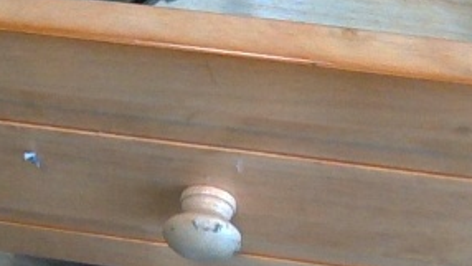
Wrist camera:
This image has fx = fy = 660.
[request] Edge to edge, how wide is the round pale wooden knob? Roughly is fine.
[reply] 20 millimetres
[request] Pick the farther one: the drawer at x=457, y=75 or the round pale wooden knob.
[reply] the round pale wooden knob
